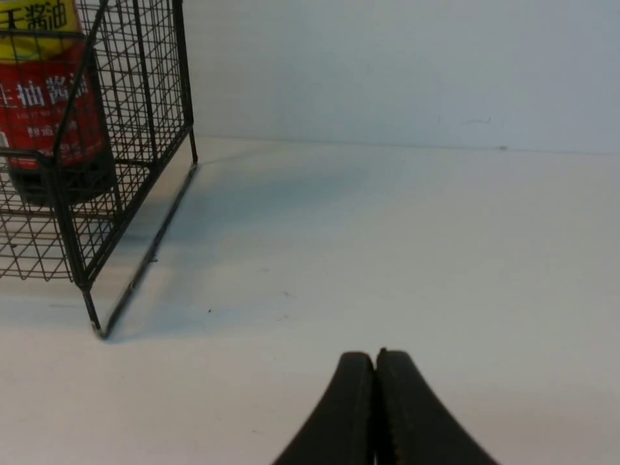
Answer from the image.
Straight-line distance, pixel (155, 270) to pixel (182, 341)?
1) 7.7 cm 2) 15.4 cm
1) 7.7 cm
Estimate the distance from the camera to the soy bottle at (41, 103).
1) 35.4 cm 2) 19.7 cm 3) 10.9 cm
1) 35.4 cm
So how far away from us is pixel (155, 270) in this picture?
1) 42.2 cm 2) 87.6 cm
1) 42.2 cm
